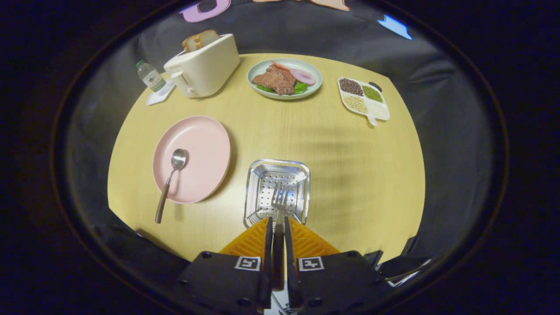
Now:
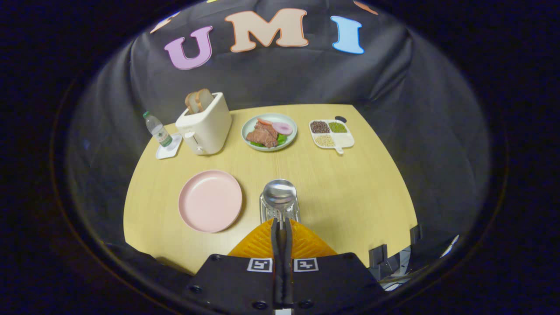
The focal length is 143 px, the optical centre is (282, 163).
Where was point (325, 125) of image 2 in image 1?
[358, 86]
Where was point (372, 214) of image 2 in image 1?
[386, 210]
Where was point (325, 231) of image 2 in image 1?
[329, 222]
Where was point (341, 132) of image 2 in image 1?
[376, 100]
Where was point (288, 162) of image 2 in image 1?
[303, 118]
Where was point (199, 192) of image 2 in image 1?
[179, 145]
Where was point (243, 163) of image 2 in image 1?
[242, 111]
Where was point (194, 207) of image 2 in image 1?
[171, 165]
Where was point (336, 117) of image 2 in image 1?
[370, 83]
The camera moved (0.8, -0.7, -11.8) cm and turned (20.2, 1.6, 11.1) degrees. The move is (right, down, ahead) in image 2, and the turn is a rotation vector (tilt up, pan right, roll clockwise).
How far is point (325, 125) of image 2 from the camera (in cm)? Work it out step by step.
In image 1: (358, 86)
Lens distortion: too large to triangulate
Estimated depth ≈ 55.5 cm
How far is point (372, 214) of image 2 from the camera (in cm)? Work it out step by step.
In image 1: (386, 210)
Lens distortion: too large to triangulate
Estimated depth ≈ 33.0 cm
